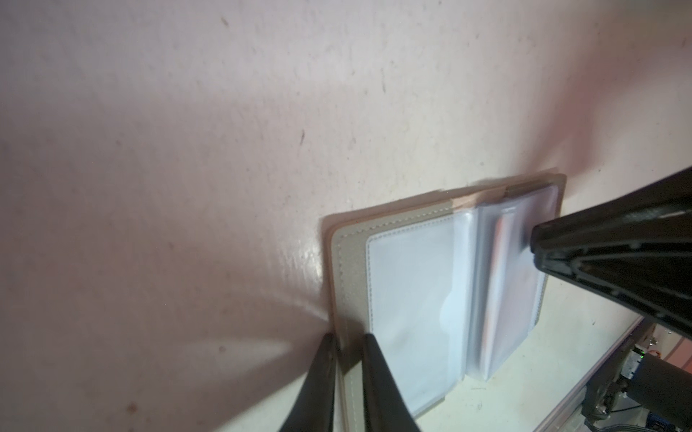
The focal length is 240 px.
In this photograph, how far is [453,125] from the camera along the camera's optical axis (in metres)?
0.097

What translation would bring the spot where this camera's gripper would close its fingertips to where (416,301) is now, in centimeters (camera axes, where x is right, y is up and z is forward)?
(3.1, 1.4, 1.2)

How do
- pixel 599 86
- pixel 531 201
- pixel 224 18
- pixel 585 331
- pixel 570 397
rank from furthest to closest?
pixel 570 397 → pixel 585 331 → pixel 599 86 → pixel 531 201 → pixel 224 18

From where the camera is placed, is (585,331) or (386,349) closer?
(386,349)

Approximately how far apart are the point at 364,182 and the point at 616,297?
12.9 cm

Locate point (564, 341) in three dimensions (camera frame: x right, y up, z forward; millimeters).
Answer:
(205, -114, 228)

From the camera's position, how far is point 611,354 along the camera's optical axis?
319 millimetres

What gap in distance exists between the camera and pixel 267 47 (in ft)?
0.207

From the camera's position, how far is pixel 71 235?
55 millimetres

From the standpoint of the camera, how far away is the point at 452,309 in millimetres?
118

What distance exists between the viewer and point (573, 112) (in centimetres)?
14.0

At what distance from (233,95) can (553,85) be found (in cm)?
15.2

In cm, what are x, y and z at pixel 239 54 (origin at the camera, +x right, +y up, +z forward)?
(-2.7, 3.7, 6.1)

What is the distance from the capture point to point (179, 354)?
0.236 feet

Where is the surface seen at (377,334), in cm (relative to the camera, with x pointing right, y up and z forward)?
(1.2, -4.8, 10.1)

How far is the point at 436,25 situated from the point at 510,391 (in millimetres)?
247

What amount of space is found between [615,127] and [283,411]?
0.866 ft

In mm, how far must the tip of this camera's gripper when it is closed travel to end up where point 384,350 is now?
20

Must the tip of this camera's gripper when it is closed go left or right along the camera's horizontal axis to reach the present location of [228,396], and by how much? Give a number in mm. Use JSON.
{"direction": "left", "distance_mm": 40}

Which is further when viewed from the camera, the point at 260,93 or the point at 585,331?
the point at 585,331

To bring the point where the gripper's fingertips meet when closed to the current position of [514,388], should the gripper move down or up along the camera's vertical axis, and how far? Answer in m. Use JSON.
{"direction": "down", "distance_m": 0.083}

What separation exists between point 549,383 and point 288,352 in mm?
284

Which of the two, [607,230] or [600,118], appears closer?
[607,230]

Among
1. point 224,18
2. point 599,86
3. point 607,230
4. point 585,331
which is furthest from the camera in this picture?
point 585,331

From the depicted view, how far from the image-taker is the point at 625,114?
0.175 metres

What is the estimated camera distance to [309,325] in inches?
3.57

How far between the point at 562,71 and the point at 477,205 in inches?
3.30
